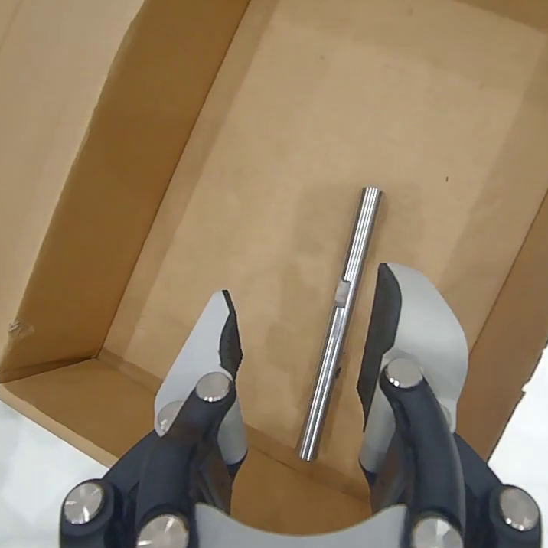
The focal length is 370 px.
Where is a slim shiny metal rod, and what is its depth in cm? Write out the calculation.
Position in the image: (343, 314)
Edge pixels: (306, 461), (372, 187)
Span in the image = sqrt((372 - 306)^2 + (461 - 187)^2) = 282 px
Real span: about 15.1 cm
Distance from the camera = focal length * real span / span in the image = 370 * 15.1 / 282 = 19.8 cm
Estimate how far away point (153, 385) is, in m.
0.223
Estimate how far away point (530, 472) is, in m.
0.198
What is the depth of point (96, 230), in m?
0.194
